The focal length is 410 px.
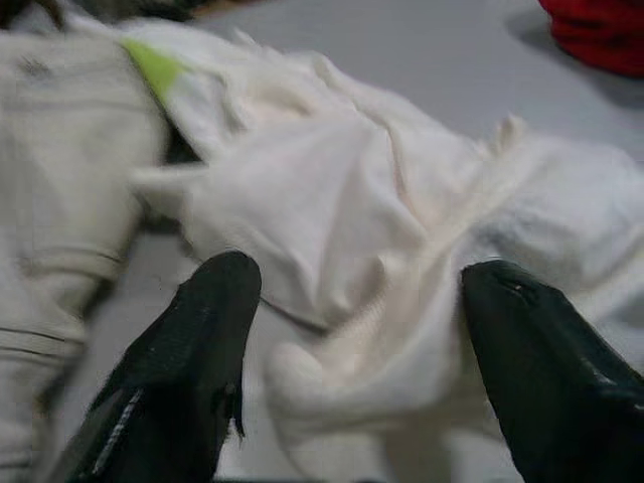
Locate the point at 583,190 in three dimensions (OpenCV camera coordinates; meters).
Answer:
(0.074, -0.015, 0.114)

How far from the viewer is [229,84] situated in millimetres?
258

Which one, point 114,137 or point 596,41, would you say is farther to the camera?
point 596,41

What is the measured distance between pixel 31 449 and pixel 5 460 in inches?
0.55

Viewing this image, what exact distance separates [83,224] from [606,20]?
0.402 m

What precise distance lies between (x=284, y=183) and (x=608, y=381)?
5.82 inches

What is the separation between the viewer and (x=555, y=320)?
2.71 inches

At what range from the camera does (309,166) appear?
18.7cm

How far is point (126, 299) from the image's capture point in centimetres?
21.2

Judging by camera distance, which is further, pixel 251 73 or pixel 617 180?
pixel 251 73

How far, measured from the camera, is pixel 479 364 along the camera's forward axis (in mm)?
85

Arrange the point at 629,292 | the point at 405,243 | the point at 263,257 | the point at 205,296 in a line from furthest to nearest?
the point at 263,257, the point at 405,243, the point at 629,292, the point at 205,296

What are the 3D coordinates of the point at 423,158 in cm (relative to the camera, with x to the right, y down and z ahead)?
(4.0, -3.4, 16.5)

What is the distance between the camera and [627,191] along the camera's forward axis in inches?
4.50

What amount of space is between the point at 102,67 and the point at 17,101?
5.7cm

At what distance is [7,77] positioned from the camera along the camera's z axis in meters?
0.227

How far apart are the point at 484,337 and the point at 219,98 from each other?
22.7 cm

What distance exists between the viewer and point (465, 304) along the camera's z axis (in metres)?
0.092

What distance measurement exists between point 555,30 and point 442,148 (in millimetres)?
301

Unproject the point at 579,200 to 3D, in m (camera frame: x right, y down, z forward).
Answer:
(0.071, -0.012, 0.111)

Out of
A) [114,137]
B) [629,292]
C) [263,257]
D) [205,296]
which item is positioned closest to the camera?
[205,296]

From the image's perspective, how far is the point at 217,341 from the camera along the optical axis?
6.8 cm

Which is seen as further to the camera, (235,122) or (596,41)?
(596,41)
